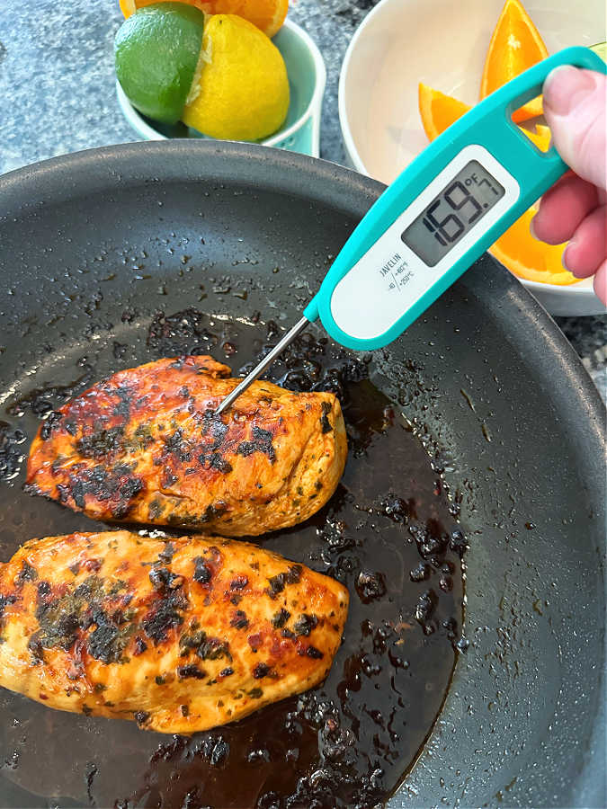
Input: how long the grilled chicken breast near <191, 451> in real life
I need it in centimetres. A rough figure will do. Just the number.
Output: 14
Input: will need to grip the lemon near <237, 83>, how wide is it
I need it in centimetres. A rough figure will do. Just the number.
Output: 6
Input: what length is the thermometer lcd display near <452, 213>
I need it in centimetres. A rough figure will do. Just the number.
Output: 4
Input: What's the physical length of the mint green bowl near <298, 108> (centimetres)? A rough figure will do. Just the number.
Output: 11
Input: Does the grilled chicken breast near <191, 451> have a width larger than 4 cm? Return a boolean.
Output: True
